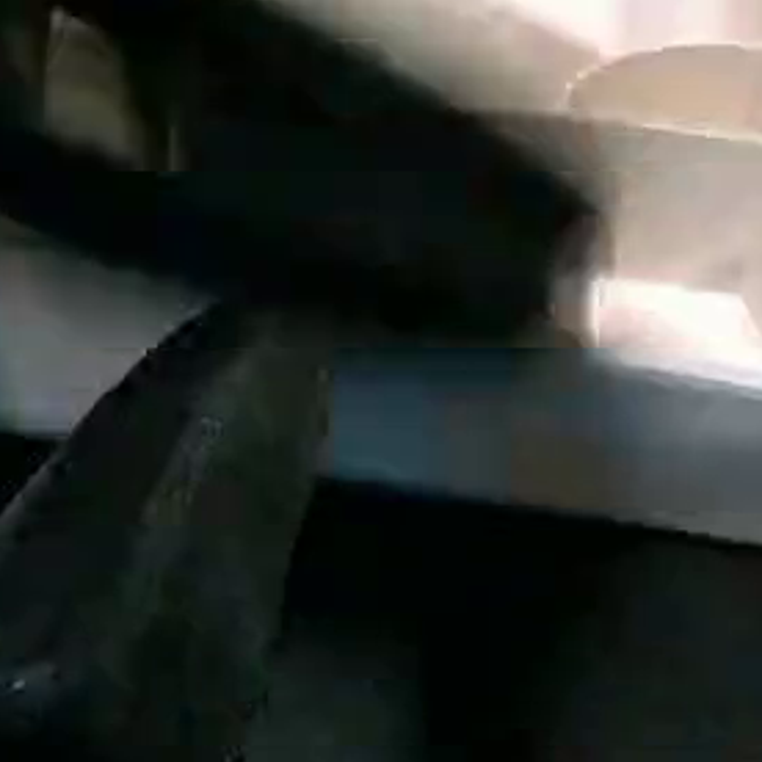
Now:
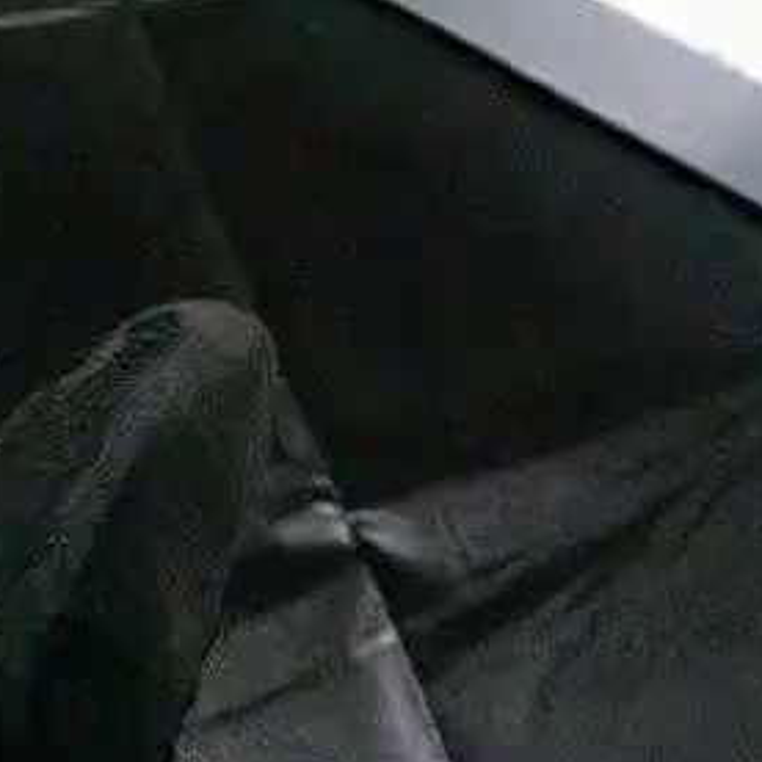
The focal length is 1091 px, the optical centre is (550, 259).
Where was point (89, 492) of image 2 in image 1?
on the gripper
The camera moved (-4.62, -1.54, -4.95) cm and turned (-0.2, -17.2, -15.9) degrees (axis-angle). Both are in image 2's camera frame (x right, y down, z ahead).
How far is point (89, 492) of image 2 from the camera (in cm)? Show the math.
Match in image 1: it moves with the camera, so can't triangulate
Depth by eye ≈ 6.9 cm
